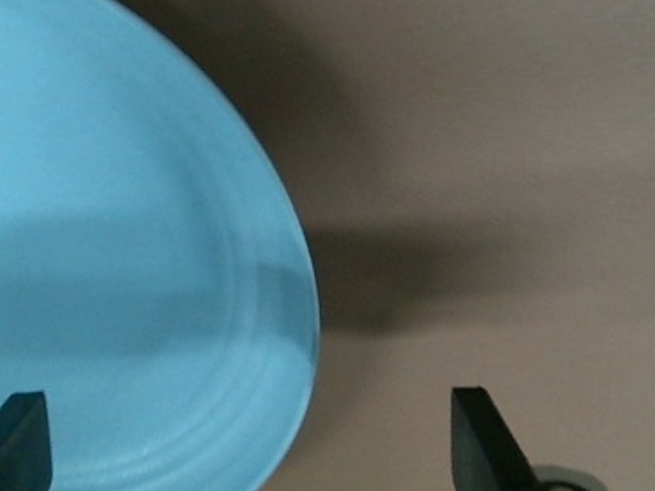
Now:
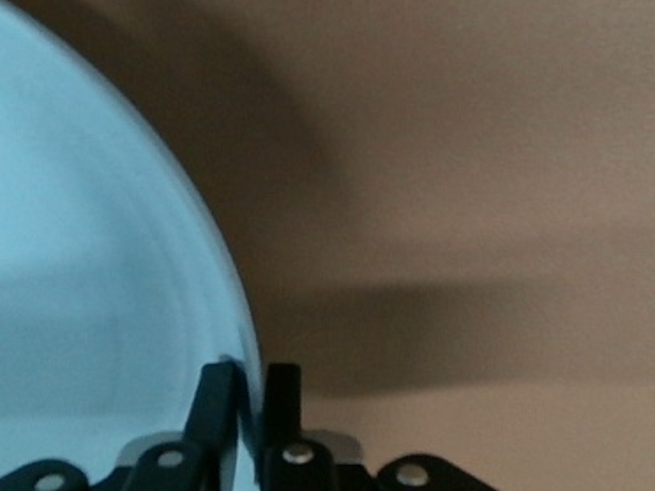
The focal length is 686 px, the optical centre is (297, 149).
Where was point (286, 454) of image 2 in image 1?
on the gripper
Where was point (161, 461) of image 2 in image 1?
on the gripper
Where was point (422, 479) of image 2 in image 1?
on the gripper
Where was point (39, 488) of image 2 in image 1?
on the gripper
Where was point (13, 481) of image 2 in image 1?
on the gripper
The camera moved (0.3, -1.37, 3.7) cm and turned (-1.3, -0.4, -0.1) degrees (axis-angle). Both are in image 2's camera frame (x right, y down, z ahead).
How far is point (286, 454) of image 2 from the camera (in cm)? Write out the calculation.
Same point in image 1: it moves with the camera, so can't triangulate
Depth: about 11.7 cm
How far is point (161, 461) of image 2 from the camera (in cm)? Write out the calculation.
Same point in image 1: it moves with the camera, so can't triangulate
Depth: about 11.5 cm
